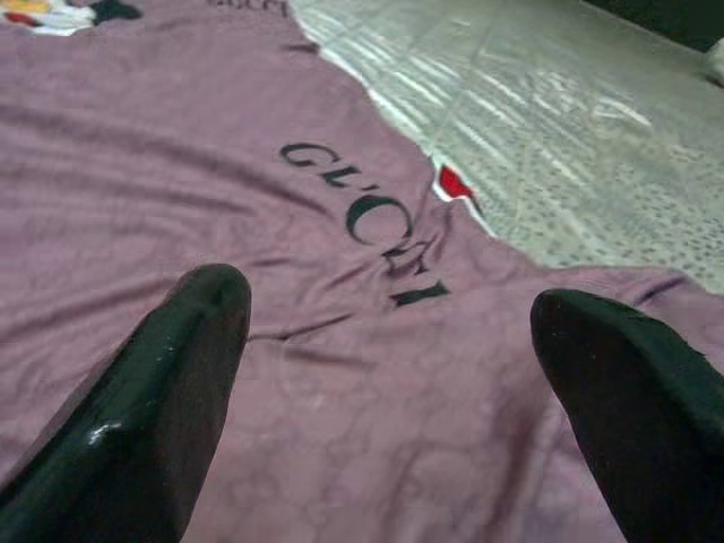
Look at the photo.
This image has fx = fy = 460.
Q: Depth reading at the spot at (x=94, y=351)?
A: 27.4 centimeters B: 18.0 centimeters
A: B: 18.0 centimeters
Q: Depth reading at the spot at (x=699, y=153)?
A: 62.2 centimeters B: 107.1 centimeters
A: A: 62.2 centimeters
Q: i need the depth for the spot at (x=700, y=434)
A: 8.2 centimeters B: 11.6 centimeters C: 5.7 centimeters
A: C: 5.7 centimeters
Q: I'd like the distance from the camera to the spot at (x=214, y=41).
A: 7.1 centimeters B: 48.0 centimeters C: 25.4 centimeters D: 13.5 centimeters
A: B: 48.0 centimeters
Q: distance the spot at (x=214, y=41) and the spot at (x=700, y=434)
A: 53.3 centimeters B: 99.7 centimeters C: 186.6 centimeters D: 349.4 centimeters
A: A: 53.3 centimeters
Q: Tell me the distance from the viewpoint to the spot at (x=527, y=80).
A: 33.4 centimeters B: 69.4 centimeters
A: B: 69.4 centimeters
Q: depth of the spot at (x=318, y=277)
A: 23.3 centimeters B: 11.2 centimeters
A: A: 23.3 centimeters
